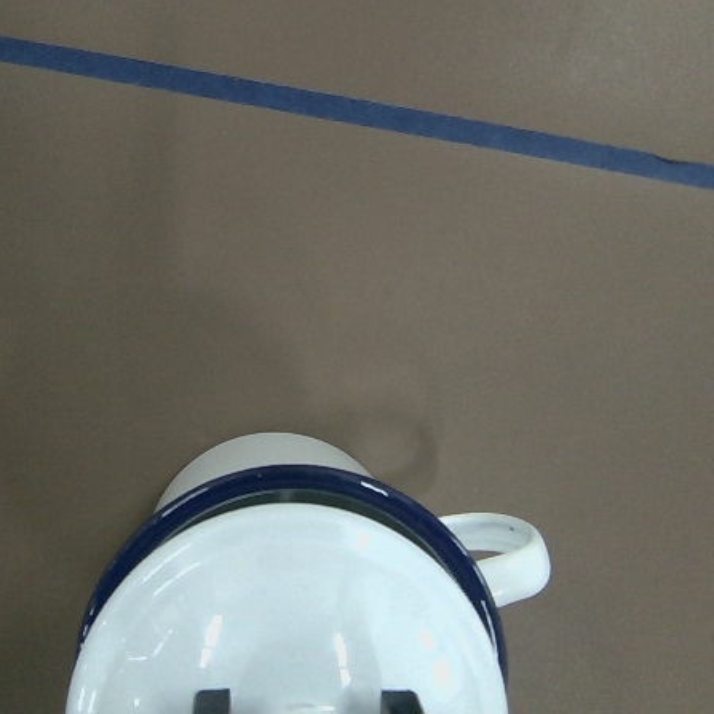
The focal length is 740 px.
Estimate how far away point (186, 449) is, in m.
0.29
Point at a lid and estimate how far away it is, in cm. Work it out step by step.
Location: (294, 609)
Edge pixels: (103, 608), (473, 608)
Span in pixels = 473 − 103 = 370 px
True span ≈ 8.3 cm
Distance from the camera = focal length × true span ÷ span in pixels = 740 × 8.3 ÷ 370 = 16.6 cm
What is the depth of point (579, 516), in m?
0.29
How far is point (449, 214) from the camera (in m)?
0.29
